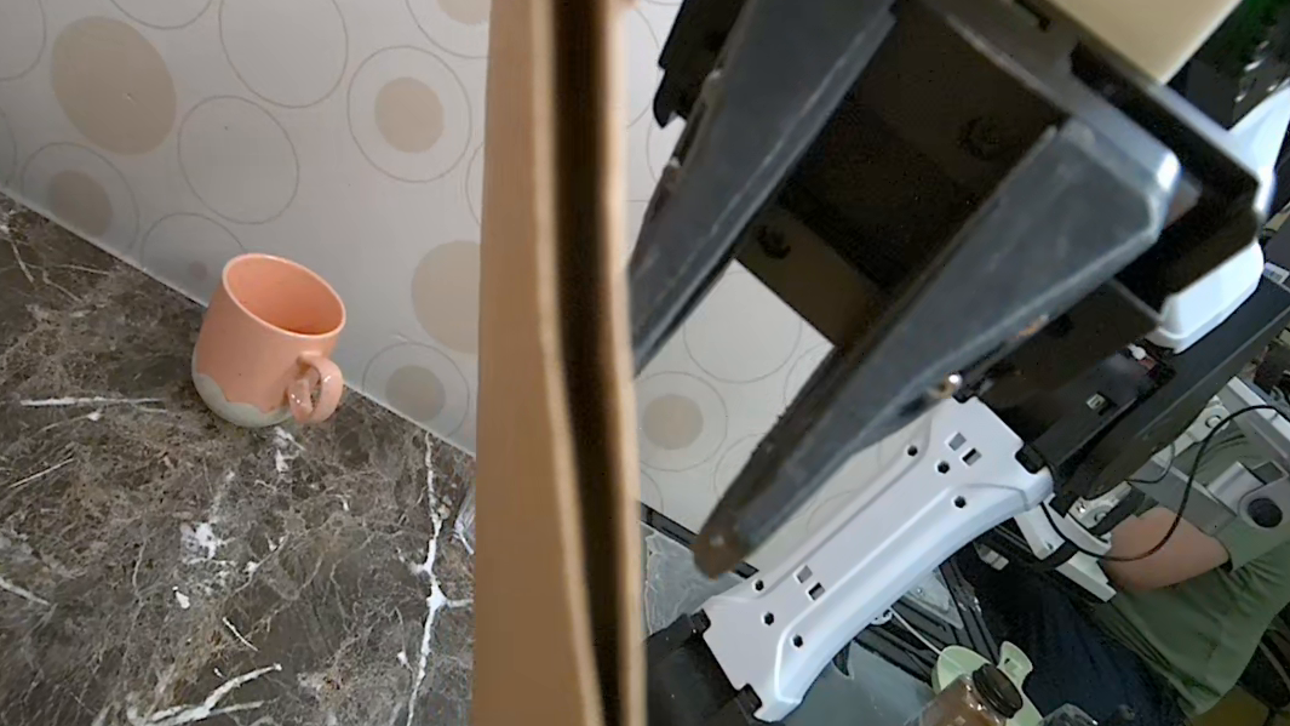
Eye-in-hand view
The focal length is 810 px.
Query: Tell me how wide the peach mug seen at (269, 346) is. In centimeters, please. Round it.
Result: Approx. 10 cm.
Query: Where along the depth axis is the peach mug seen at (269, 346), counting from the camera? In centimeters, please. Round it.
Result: Approx. 56 cm.
